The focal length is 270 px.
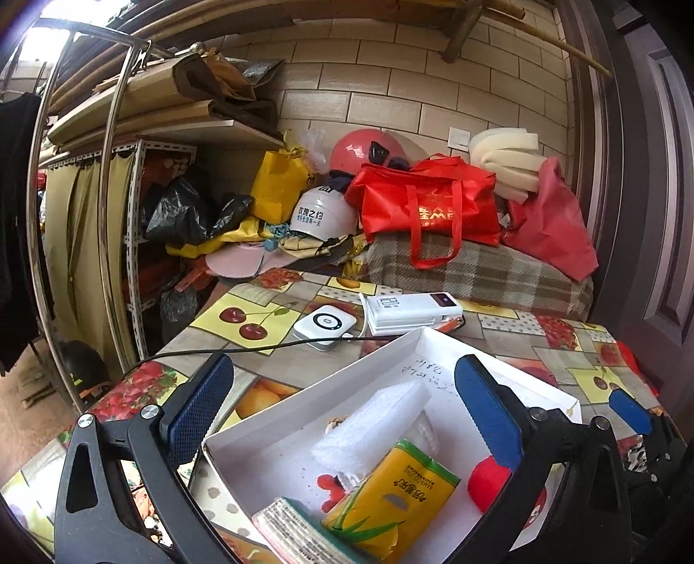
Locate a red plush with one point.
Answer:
(488, 481)

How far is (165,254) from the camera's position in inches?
33.30

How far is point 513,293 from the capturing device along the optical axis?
0.626 meters

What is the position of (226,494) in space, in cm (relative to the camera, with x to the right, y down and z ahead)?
(-8.3, 15.0, 13.2)

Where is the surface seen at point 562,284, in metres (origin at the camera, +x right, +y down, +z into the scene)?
(0.614, 0.003, 0.561)

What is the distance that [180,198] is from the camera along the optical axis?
0.706 metres

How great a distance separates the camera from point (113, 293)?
65.5 centimetres

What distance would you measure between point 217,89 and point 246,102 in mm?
216

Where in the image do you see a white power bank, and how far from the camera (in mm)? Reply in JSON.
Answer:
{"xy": [412, 312], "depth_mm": 384}

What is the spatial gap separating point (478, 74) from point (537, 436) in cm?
120.9

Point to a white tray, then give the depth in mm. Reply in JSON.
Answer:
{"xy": [368, 368], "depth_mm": 268}

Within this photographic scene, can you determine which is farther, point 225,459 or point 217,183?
point 217,183

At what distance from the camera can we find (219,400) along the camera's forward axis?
0.288 feet

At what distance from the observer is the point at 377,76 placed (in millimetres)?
799

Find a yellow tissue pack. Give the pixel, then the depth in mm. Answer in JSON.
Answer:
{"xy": [390, 494], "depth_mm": 110}

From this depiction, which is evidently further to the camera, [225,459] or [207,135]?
[207,135]

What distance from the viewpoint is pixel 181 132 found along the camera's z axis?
0.569 meters

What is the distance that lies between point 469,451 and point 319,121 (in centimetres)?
107.1

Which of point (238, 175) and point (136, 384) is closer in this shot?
point (136, 384)

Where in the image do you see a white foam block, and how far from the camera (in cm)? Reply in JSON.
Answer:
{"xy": [373, 421], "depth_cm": 15.2}

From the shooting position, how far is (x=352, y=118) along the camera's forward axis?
2.862ft

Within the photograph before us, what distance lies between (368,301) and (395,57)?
0.996 metres
